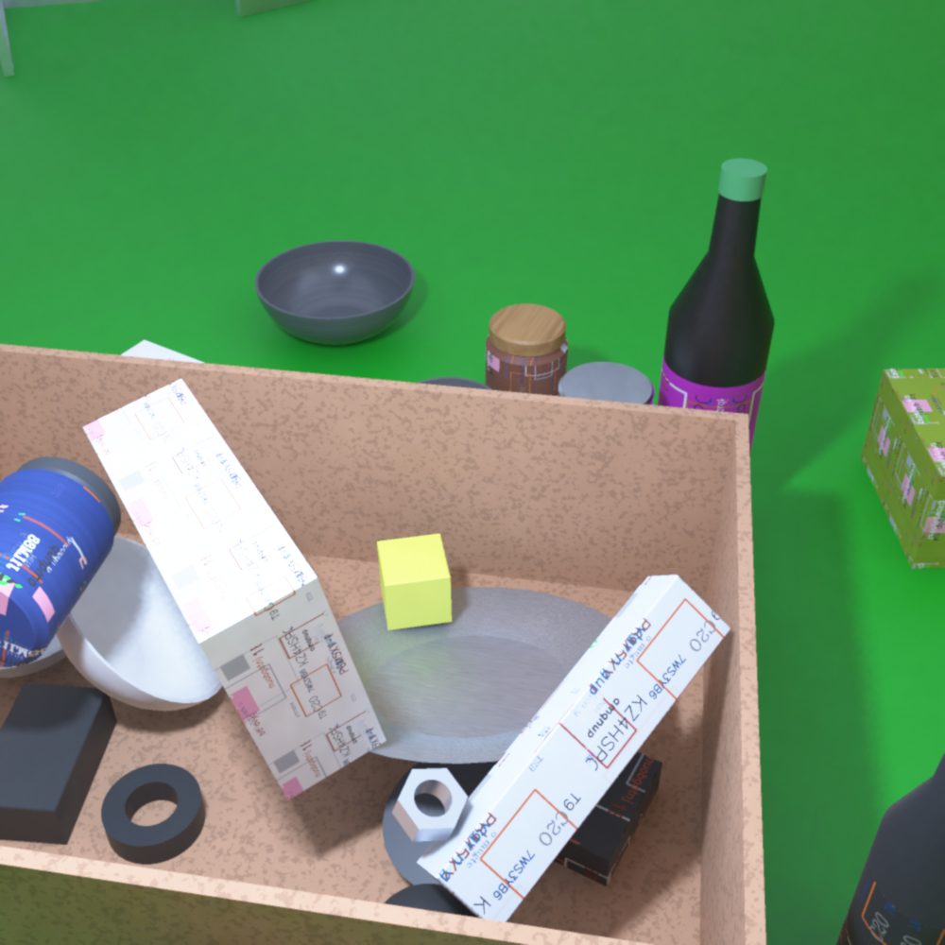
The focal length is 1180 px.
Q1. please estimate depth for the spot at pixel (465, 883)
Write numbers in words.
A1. fifty-nine centimetres

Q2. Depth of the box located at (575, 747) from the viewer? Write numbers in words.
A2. sixty-one centimetres

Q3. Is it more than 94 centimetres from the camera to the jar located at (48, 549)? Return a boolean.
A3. false

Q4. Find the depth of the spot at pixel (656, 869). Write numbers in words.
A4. seventy-one centimetres

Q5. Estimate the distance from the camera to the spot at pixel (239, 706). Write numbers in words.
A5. fifty-nine centimetres

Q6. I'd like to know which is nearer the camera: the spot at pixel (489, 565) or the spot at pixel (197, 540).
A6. the spot at pixel (197, 540)

